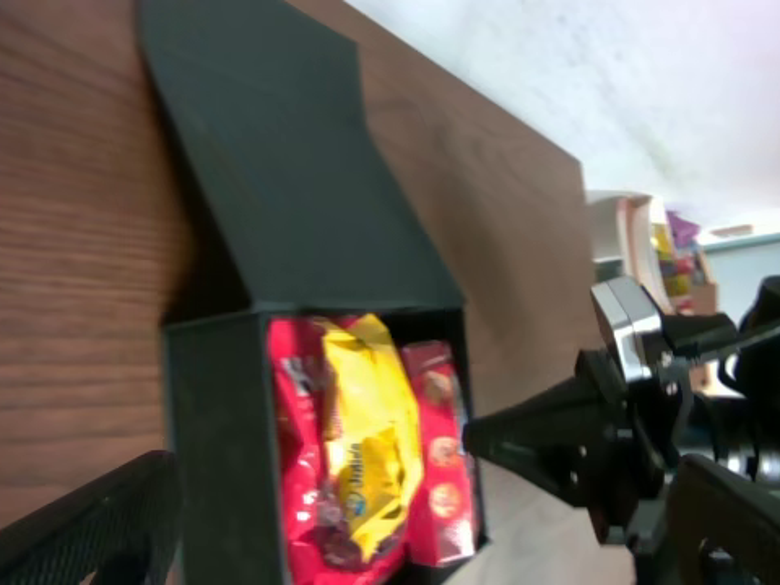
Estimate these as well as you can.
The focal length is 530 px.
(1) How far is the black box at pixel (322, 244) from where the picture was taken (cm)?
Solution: 30.9 centimetres
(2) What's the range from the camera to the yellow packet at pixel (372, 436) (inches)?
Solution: 10.8 inches
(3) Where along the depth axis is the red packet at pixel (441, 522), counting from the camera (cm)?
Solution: 33.4 centimetres
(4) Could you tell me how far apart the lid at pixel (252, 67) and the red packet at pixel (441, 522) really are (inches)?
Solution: 12.9 inches
